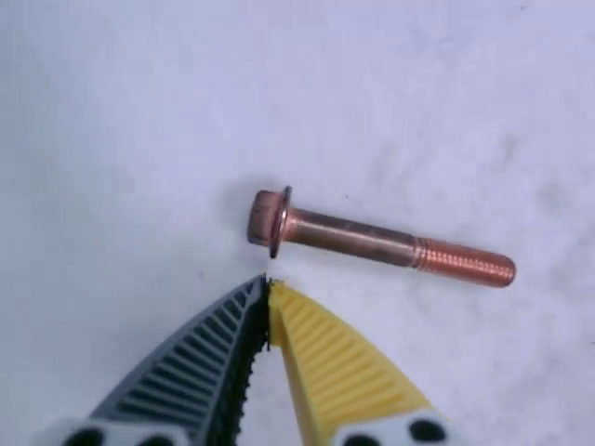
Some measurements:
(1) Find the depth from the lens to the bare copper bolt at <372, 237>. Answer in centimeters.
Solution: 12.0 cm
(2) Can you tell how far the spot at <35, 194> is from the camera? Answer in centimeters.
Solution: 13.1 cm
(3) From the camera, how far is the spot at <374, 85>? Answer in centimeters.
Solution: 11.7 cm
